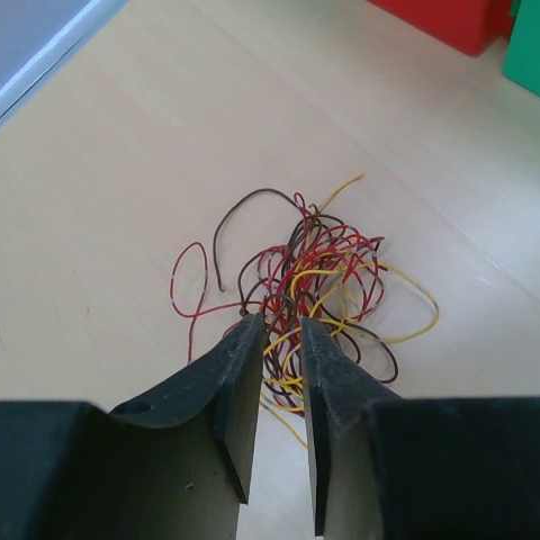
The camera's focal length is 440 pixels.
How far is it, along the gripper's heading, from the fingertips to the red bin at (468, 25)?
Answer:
Approx. 20.0cm.
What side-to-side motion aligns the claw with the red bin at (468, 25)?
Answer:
That's 10.9cm right.
